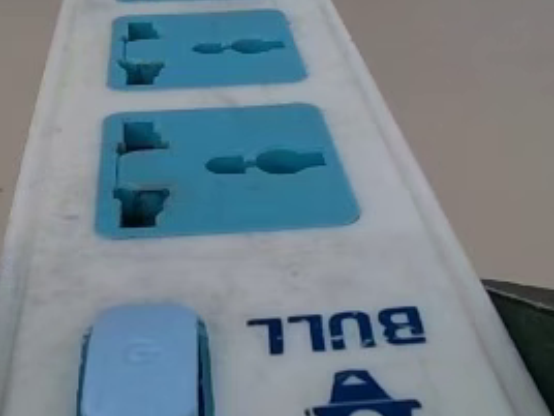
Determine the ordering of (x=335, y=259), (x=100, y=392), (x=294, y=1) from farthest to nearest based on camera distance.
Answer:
(x=294, y=1) > (x=335, y=259) > (x=100, y=392)

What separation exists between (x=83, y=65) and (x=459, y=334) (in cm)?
8.3

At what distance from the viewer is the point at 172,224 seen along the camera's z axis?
9.8 centimetres

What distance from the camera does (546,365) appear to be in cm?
8.0

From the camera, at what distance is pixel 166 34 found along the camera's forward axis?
0.479 ft

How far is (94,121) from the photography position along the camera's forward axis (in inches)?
4.73

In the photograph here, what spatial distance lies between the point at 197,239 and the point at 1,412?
0.03 meters

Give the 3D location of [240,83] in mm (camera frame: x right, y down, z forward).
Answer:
(-6, -20, 131)

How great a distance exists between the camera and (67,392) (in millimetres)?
74

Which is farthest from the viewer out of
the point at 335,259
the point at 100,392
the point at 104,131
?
the point at 104,131

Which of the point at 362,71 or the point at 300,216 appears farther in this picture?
the point at 362,71

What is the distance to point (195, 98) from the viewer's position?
12.6 centimetres

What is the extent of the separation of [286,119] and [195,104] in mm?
14

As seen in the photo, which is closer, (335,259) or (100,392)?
(100,392)

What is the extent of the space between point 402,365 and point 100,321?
2.9cm

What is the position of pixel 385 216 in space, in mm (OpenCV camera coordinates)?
(13, 1, 100)

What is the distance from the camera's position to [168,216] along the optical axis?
9.9cm

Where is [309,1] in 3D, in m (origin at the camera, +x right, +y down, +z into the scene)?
(0.006, -0.040, 0.161)

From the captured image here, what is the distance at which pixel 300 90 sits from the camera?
0.426 ft

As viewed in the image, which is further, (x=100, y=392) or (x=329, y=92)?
(x=329, y=92)

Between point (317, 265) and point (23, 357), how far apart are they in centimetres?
3.3

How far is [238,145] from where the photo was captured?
0.11 metres
